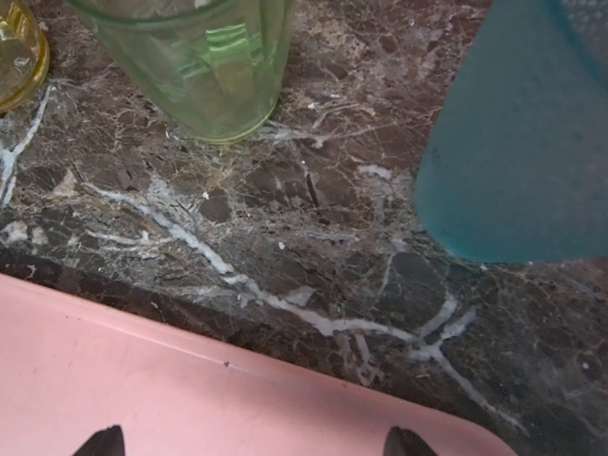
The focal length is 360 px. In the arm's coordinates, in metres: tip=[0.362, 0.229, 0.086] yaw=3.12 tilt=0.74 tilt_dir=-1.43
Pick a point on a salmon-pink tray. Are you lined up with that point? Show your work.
Salmon-pink tray: at (257, 439)
Going straight down, the gripper lands at: (270, 409)
Error right in the picture ~ -0.006 m
Error up in the picture ~ -0.011 m
Picture right, in the arm's axes = (cos(yaw), sin(yaw)) = (cos(3.12), sin(3.12)) = (-1.000, 0.022)
Picture up, in the arm's axes = (-sin(yaw), cos(yaw)) = (-0.022, -1.000)
Move = error right * picture right + error up * picture up = -0.006 * (-1.000, 0.022) + (-0.011) * (-0.022, -1.000) = (0.006, 0.011) m
Goal = tip + move = (0.362, 0.229) + (0.006, 0.011) = (0.368, 0.240) m
Distance to move = sqrt(0.006**2 + 0.011**2) = 0.013 m
Lined up (within 0.02 m)? 0.013 < 0.02, so yes
